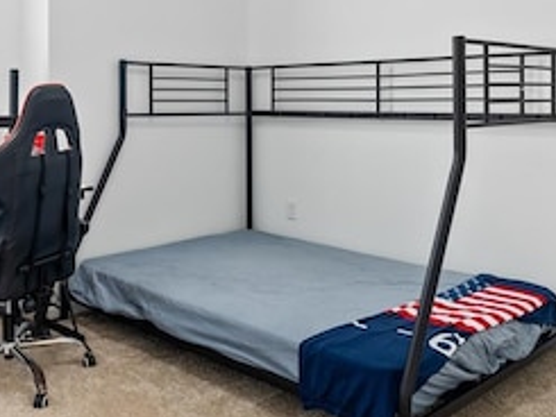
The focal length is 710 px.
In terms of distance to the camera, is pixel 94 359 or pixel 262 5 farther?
pixel 262 5

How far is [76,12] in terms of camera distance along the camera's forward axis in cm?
342

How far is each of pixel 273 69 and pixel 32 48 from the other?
146cm

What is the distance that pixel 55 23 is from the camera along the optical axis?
132 inches

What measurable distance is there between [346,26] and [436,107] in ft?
2.22

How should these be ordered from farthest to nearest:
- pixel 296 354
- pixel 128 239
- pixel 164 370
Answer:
pixel 128 239 → pixel 164 370 → pixel 296 354

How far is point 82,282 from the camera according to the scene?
11.2 feet

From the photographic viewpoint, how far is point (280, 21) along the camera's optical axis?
416 cm

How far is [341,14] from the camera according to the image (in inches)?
153

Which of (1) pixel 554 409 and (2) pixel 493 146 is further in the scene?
(2) pixel 493 146

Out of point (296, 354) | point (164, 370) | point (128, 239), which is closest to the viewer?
point (296, 354)

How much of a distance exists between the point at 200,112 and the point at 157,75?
0.39 metres

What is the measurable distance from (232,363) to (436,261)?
0.87 m

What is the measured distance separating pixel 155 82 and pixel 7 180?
5.33 feet

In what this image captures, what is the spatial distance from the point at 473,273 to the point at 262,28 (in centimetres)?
186

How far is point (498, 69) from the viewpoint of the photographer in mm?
2750

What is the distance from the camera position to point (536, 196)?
3339 mm

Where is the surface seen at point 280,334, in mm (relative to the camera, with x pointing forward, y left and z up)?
(2543, 7, -423)

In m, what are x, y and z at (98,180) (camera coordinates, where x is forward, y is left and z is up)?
(3.62, 0.94, 0.15)

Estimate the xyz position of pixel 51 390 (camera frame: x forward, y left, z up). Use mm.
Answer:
(2675, 863, -680)

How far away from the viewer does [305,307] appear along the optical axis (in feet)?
9.30

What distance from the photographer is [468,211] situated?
354 cm
